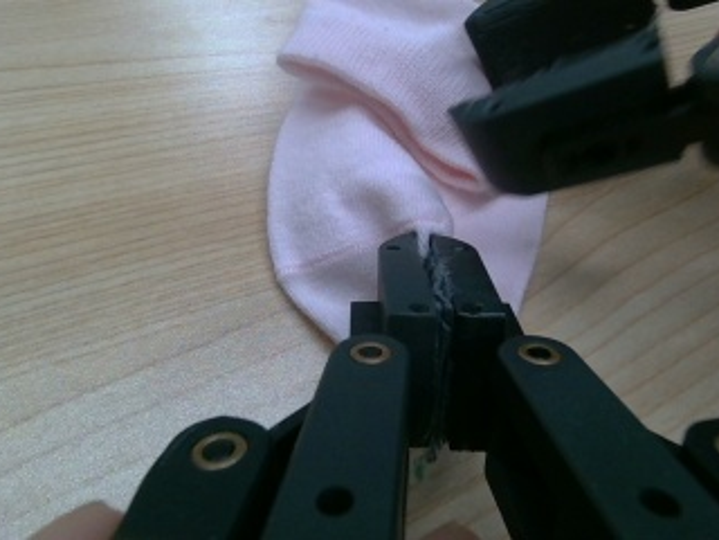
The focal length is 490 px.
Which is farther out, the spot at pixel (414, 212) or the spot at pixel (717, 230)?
Comparing the spot at pixel (717, 230) and the spot at pixel (414, 212), the more distant object is the spot at pixel (717, 230).
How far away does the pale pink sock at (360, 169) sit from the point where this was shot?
The scene depth at the pale pink sock at (360, 169) is 114 mm.
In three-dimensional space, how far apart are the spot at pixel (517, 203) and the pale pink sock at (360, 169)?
The spot at pixel (517, 203) and the pale pink sock at (360, 169) are 46 mm apart.
